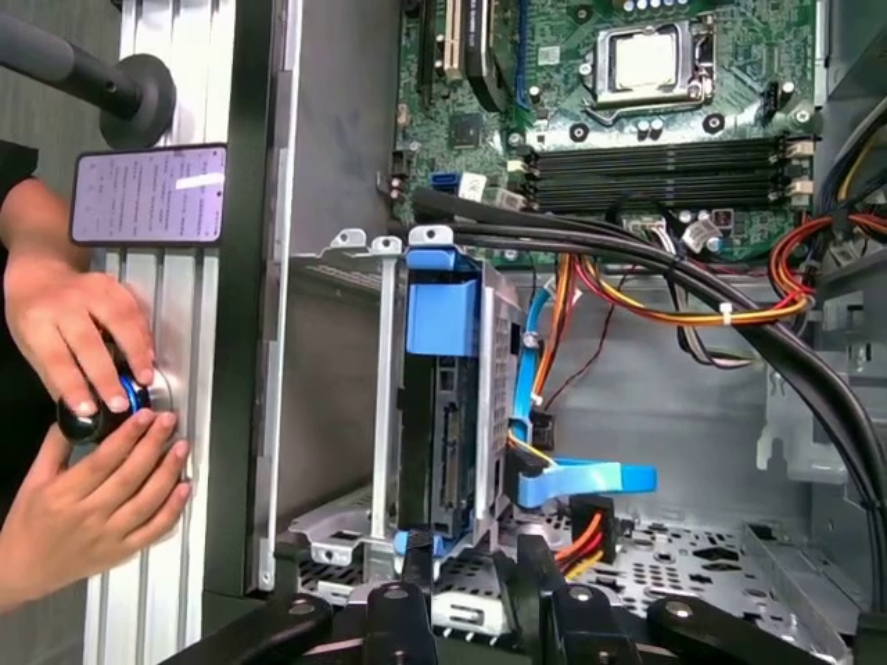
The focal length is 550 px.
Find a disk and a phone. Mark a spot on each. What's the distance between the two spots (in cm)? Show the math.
Disk: pixel (444, 403), depth ~ 20.6 cm
Phone: pixel (150, 194), depth ~ 43.6 cm
Gap across the image ~ 27.4 cm
Depth gap = 43.6 - 20.6 = 23.0 cm
Total distance = sqrt(gap across the image**2 + depth gap**2) = sqrt(27.4**2 + 23.0**2) = 35.8 cm
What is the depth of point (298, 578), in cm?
20.5
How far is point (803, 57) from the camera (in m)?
0.30
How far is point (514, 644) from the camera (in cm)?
17.6
